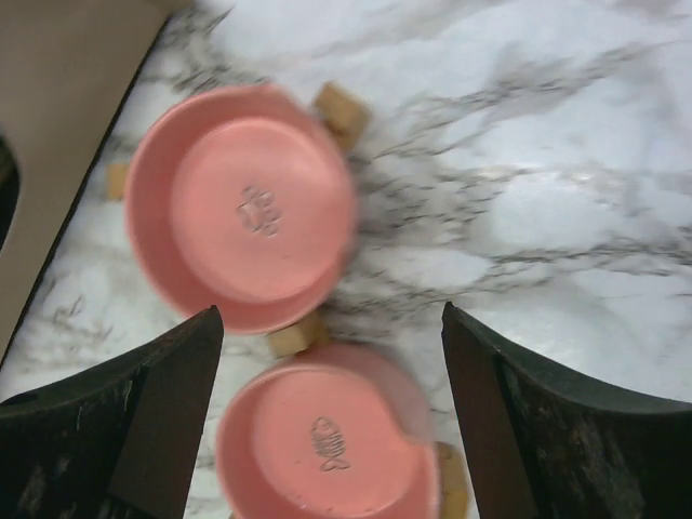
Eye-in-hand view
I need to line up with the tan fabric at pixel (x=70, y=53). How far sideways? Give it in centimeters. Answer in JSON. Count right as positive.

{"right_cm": -13.7}

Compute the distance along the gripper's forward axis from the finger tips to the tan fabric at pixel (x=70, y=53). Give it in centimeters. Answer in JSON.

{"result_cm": 14.2}

